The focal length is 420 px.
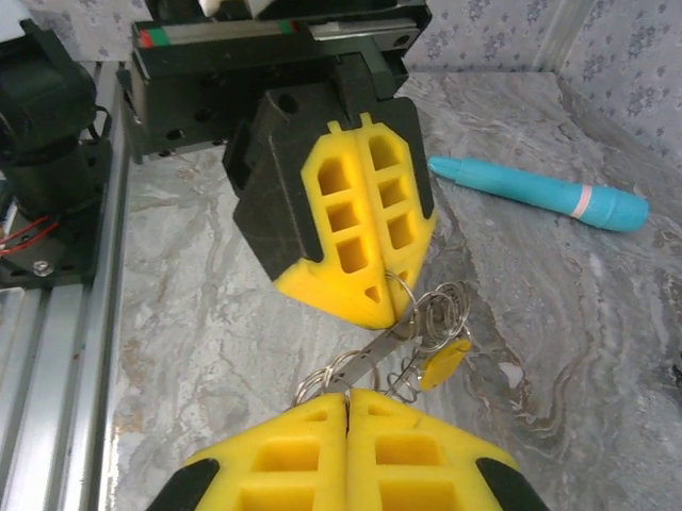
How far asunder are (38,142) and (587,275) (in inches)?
19.41

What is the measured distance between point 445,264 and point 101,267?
30.9cm

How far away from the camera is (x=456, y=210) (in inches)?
18.06

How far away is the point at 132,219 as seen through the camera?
0.39m

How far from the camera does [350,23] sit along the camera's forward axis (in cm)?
13.0

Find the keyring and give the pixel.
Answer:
(378, 357)

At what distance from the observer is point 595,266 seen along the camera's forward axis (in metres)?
0.42

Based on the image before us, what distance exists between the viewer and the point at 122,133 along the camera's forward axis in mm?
485

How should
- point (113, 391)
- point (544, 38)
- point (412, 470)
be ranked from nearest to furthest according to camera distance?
point (412, 470) → point (113, 391) → point (544, 38)

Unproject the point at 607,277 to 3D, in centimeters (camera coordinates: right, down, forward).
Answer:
(26.7, 2.2, 41.5)

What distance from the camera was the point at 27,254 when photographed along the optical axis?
0.34 metres

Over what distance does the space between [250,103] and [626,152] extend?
0.65 meters

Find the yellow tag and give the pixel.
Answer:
(445, 364)

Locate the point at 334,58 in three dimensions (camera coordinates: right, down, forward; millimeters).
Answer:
(-2, -57, 119)

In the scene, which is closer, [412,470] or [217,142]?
[412,470]

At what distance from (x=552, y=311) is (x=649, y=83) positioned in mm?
486

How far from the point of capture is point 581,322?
372mm

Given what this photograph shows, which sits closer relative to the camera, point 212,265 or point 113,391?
point 113,391

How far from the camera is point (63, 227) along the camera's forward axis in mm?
364
